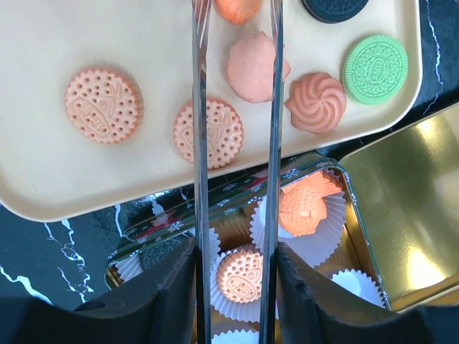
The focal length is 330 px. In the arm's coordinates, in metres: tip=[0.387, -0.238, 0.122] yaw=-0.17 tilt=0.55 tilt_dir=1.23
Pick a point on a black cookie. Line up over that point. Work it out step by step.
Black cookie: pixel (330, 13)
Spot straight below the gripper: (227, 206)
Gap right in the picture ≈ 0.066 m
Gap up in the picture ≈ 0.117 m
Picture right, in the arm's axes = (cos(yaw), sin(yaw)) = (cos(-0.17), sin(-0.17)) = (0.986, -0.169)
Picture up, in the arm's axes = (-sin(yaw), cos(yaw)) = (0.169, 0.986)
Move = gap right · picture right + gap up · picture up = 0.066 · (0.986, -0.169) + 0.117 · (0.169, 0.986) = (0.085, 0.104) m
Goal = tip + move = (0.387, -0.238) + (0.085, 0.104) = (0.472, -0.134) m
Distance to move = √(0.085² + 0.104²) = 0.134 m
Lined up before moving (within 0.02 m)? 0.134 ≥ 0.02, so no
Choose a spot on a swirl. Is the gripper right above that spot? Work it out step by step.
Swirl: pixel (316, 103)
Spot straight below the gripper: (227, 206)
Gap right in the picture ≈ 0.061 m
Gap up in the picture ≈ 0.062 m
Picture right, in the arm's axes = (cos(yaw), sin(yaw)) = (cos(-0.17), sin(-0.17)) = (0.986, -0.169)
Picture up, in the arm's axes = (-sin(yaw), cos(yaw)) = (0.169, 0.986)
Move = gap right · picture right + gap up · picture up = 0.061 · (0.986, -0.169) + 0.062 · (0.169, 0.986) = (0.071, 0.051) m
Goal = tip + move = (0.387, -0.238) + (0.071, 0.051) = (0.458, -0.187) m
Distance to move = √(0.071² + 0.051²) = 0.087 m
Lined up (within 0.02 m)? 0.087 ≥ 0.02, so no
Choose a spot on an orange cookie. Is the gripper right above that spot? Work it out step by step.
Orange cookie: pixel (103, 101)
Spot straight below the gripper: (227, 206)
Gap right in the picture ≈ -0.079 m
Gap up in the picture ≈ 0.062 m
Picture right, in the arm's axes = (cos(yaw), sin(yaw)) = (cos(-0.17), sin(-0.17)) = (0.986, -0.169)
Picture up, in the arm's axes = (-sin(yaw), cos(yaw)) = (0.169, 0.986)
Move = gap right · picture right + gap up · picture up = -0.079 · (0.986, -0.169) + 0.062 · (0.169, 0.986) = (-0.067, 0.074) m
Goal = tip + move = (0.387, -0.238) + (-0.067, 0.074) = (0.320, -0.164) m
Distance to move = √((-0.067)² + 0.074²) = 0.100 m
Lined up (within 0.02 m)? 0.100 ≥ 0.02, so no
